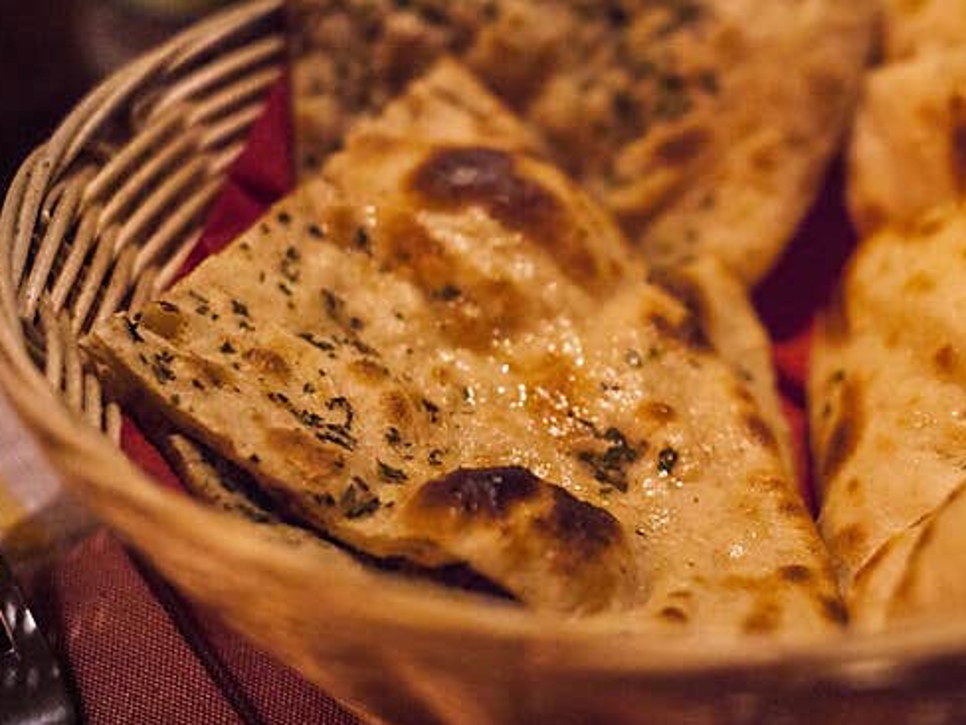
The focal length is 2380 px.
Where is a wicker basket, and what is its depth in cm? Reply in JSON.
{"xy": [580, 680], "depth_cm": 33.2}
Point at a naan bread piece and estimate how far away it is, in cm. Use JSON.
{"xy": [483, 393], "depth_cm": 44.0}
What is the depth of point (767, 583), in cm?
39.8
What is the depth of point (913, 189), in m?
0.504
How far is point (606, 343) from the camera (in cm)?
45.3
